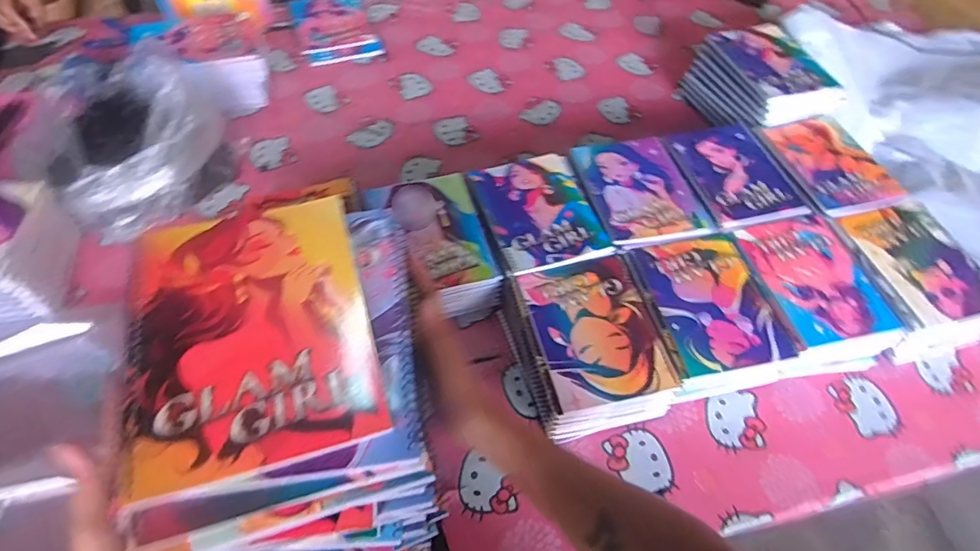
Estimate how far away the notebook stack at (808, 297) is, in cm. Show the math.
Edge pixels: (783, 219), (861, 357)
Actual span: about 22.1 cm
Span in pixels = sqrt((861 - 783)^2 + (357 - 219)^2) = 159 px
Focal length: about 530 px
Distance from the camera = focal length * actual span / span in pixels = 530 * 22.1 / 159 = 73.7 cm
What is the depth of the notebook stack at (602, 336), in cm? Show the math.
Edge pixels: (560, 266), (621, 425)
Actual span: about 21.6 cm
Span in pixels = sqrt((621 - 560)^2 + (425 - 266)^2) = 170 px
Distance from the camera = focal length * actual span / span in pixels = 530 * 21.6 / 170 = 67.3 cm
